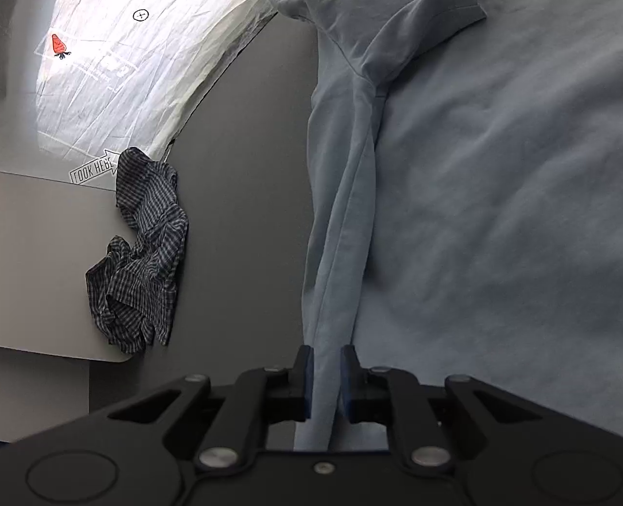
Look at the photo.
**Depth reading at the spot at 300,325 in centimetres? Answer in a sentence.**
From the lens, the spot at 300,325 is about 27.2 centimetres away.

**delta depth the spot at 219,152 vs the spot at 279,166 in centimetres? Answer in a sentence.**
The spot at 219,152 sits deeper in the scene than the spot at 279,166, by 14.5 centimetres.

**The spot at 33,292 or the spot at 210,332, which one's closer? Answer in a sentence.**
Checking the spot at 210,332 against the spot at 33,292, the one with less depth is the spot at 210,332.

